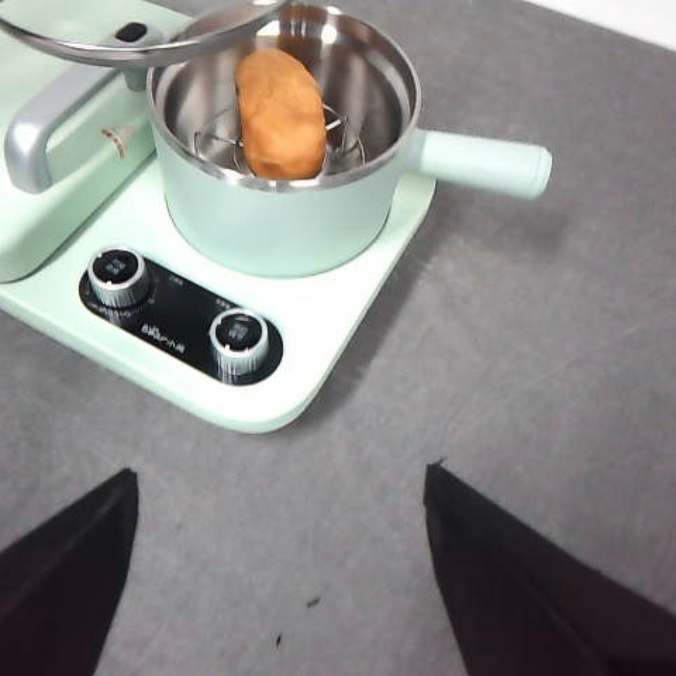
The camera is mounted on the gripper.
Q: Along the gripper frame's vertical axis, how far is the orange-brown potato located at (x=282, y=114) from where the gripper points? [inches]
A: up by 2.3 in
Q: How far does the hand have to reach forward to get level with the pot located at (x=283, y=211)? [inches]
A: approximately 9.5 in
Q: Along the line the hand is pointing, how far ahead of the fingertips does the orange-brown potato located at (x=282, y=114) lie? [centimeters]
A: approximately 27.3 cm
